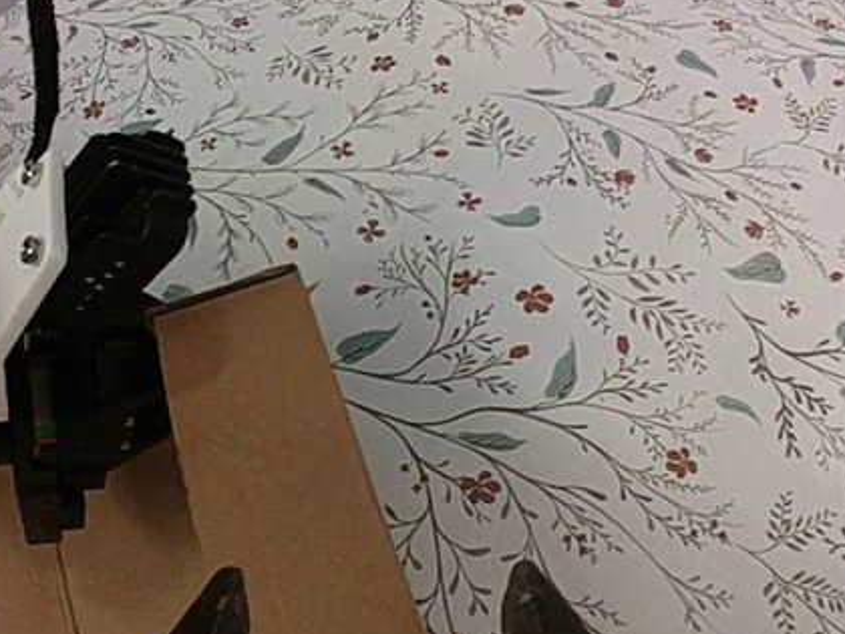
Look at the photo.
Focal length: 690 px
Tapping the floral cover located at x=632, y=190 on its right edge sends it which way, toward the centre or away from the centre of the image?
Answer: toward the centre
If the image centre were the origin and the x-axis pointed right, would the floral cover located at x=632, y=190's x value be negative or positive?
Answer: positive
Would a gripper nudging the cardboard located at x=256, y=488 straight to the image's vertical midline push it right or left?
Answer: right
